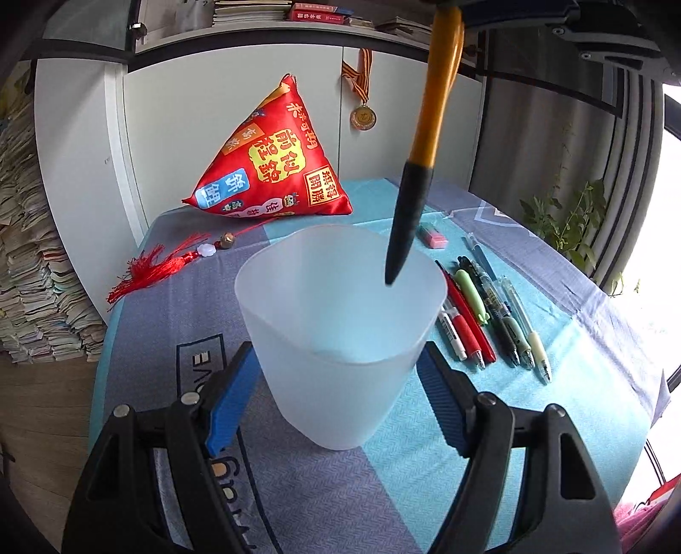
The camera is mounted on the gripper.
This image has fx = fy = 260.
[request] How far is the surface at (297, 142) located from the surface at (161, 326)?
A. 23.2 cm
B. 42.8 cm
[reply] A
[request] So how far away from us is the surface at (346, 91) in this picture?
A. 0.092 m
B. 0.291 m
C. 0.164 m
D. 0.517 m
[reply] D
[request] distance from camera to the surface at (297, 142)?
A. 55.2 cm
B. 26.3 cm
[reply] B
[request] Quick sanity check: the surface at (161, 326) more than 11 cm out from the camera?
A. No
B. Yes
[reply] B
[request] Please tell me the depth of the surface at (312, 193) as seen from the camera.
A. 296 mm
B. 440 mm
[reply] A
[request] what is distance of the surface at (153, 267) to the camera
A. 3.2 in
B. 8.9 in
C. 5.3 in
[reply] B
